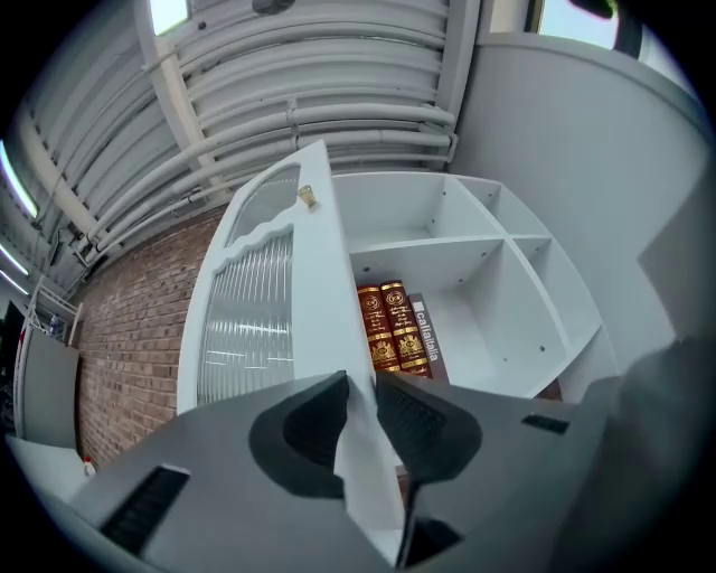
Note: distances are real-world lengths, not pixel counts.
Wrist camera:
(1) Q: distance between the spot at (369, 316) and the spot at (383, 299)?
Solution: 4.7 centimetres
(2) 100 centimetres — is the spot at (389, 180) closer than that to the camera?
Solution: yes
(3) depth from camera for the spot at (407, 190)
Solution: 52.1 centimetres
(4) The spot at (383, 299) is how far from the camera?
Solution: 33.0 centimetres
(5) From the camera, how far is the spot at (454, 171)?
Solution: 110.2 centimetres
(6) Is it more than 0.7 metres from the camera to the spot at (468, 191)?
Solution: no
